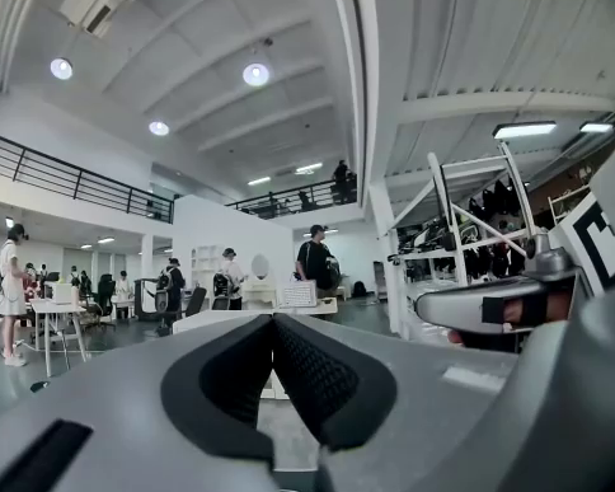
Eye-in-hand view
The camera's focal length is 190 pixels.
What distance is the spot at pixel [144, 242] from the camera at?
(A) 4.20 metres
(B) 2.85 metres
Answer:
A
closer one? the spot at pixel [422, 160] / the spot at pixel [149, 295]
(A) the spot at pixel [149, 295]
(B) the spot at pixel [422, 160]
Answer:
B
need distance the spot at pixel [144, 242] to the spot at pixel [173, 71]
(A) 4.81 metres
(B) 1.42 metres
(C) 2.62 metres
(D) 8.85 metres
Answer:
A
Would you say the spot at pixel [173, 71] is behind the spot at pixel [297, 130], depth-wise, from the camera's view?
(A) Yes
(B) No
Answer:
B
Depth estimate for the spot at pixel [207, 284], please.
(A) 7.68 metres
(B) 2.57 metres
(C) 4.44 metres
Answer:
C
